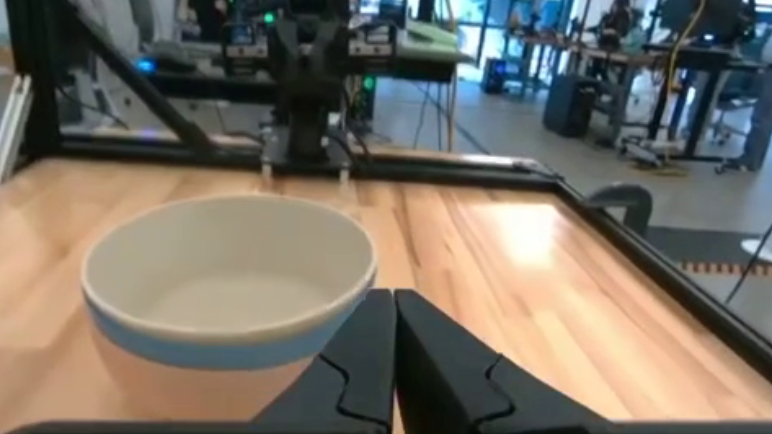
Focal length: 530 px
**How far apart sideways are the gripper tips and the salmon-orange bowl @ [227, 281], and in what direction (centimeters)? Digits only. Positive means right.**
-9.9

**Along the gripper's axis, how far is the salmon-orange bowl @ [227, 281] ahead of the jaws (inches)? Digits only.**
9.7

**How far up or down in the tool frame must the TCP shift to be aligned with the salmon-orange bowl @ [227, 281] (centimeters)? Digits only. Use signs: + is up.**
-12.1

